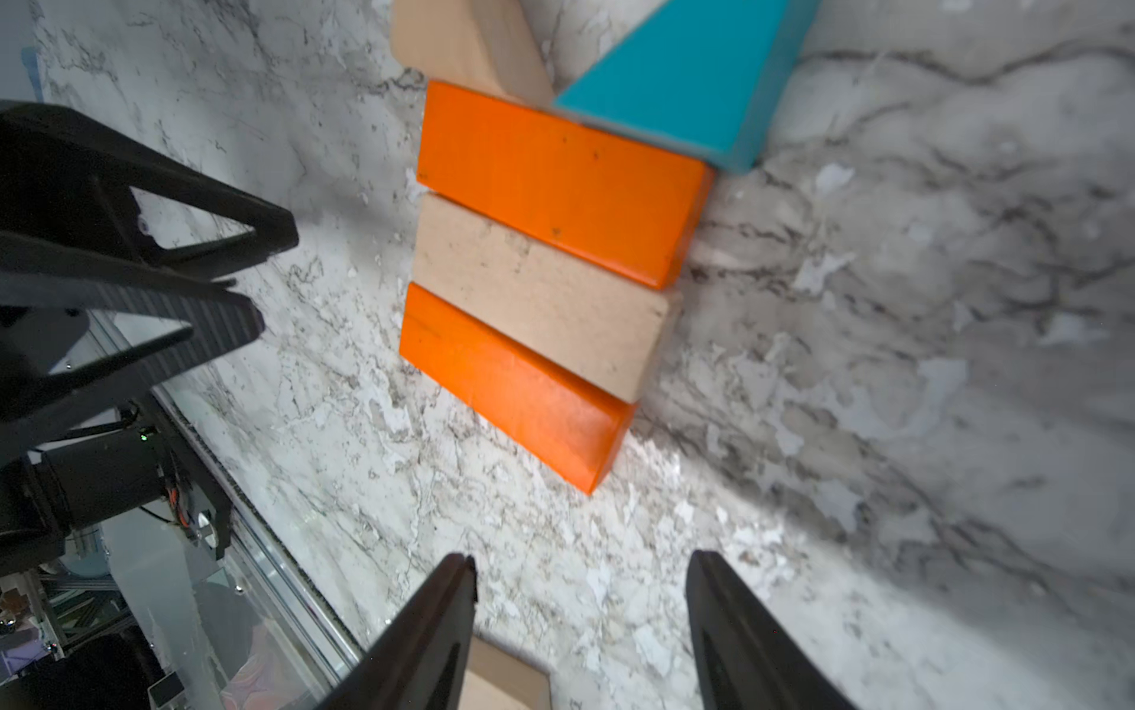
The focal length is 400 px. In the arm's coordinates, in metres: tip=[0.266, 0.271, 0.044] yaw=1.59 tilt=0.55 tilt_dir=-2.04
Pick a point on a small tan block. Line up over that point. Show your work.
Small tan block: at (506, 684)
Where the gripper would land: (630, 496)
Gap right in the image ≈ -0.048 m
Gap up in the image ≈ -0.091 m
Image right, in the arm's axes = (cos(yaw), sin(yaw)) = (cos(1.59), sin(1.59)) = (-0.019, 1.000)
Image up, in the arm's axes = (-sin(yaw), cos(yaw)) = (-1.000, -0.019)
Move = gap right × image right + gap up × image up = -0.048 × (-0.019, 1.000) + (-0.091) × (-1.000, -0.019) = (0.092, -0.046) m
New position = tip + move = (0.266, 0.271) + (0.092, -0.046) = (0.358, 0.225) m
Length of the move = √(0.092² + (-0.046)²) = 0.103 m
Already lined up (within 0.02 m)? 0.103 ≥ 0.02, so no
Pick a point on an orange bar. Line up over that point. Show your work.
Orange bar: at (557, 415)
Where the gripper would land: (630, 496)
Gap right in the image ≈ -0.018 m
Gap up in the image ≈ 0.027 m
Image right, in the arm's axes = (cos(yaw), sin(yaw)) = (cos(1.59), sin(1.59)) = (-0.019, 1.000)
Image up, in the arm's axes = (-sin(yaw), cos(yaw)) = (-1.000, -0.019)
Move = gap right × image right + gap up × image up = -0.018 × (-0.019, 1.000) + 0.027 × (-1.000, -0.019) = (-0.027, -0.019) m
New position = tip + move = (0.266, 0.271) + (-0.027, -0.019) = (0.239, 0.252) m
Length of the move = √((-0.027)² + (-0.019)²) = 0.033 m
Already lined up (within 0.02 m)? 0.033 ≥ 0.02, so no
